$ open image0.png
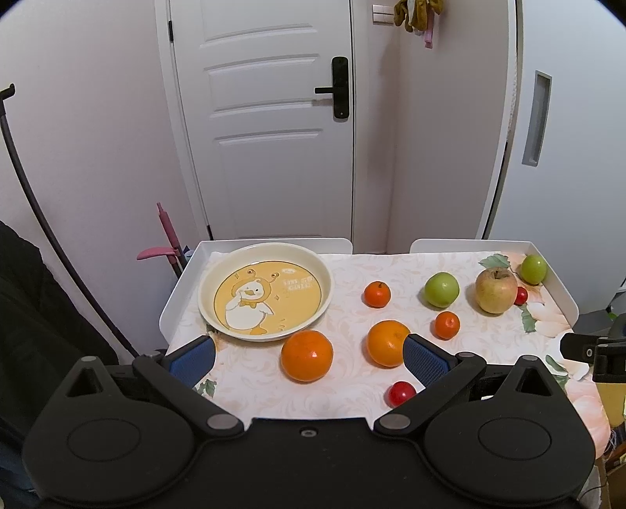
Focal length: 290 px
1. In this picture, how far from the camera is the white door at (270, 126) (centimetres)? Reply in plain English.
Somewhere near 116.0 cm.
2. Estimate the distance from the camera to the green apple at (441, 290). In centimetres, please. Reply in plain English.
Around 38.4 cm.
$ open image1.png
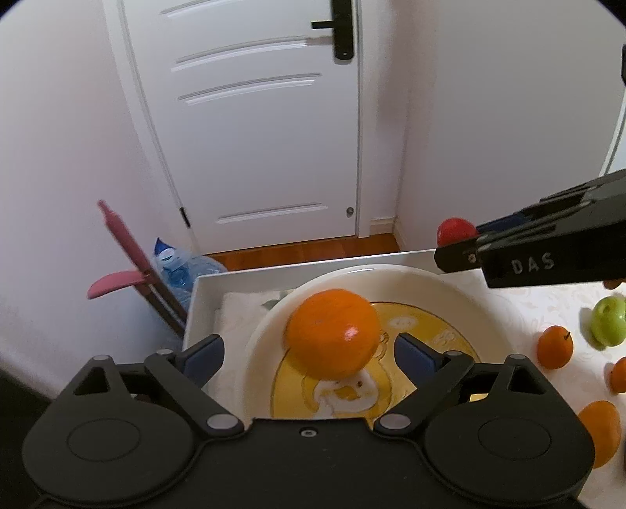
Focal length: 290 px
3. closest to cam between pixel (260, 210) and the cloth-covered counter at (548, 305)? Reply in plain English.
Pretty sure it's the cloth-covered counter at (548, 305).
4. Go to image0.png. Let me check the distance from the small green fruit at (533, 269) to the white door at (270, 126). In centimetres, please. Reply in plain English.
Best guess: 113.4 cm.
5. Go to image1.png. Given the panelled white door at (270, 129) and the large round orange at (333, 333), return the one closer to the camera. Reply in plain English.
the large round orange
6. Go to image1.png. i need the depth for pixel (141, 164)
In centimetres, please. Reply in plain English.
91.8 cm or so.
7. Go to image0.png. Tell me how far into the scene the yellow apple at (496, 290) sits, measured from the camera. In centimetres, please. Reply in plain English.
The yellow apple at (496, 290) sits about 35.7 cm away.
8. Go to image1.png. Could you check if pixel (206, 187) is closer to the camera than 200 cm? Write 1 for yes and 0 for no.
1
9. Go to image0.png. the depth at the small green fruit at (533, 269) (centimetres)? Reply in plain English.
Its depth is about 41.1 cm.
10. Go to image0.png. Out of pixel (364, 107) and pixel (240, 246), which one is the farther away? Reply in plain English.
Pixel (364, 107) is further.
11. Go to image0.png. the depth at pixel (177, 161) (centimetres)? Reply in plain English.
Approximately 122.0 cm.
